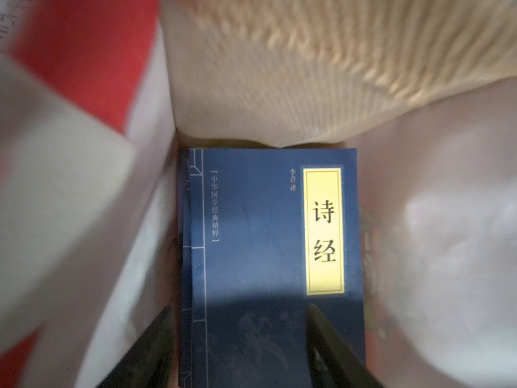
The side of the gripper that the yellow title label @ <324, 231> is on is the right.
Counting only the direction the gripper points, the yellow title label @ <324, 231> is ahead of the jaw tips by 2.4 inches.
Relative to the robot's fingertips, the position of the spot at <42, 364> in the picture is lower.
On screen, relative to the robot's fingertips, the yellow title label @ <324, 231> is higher.
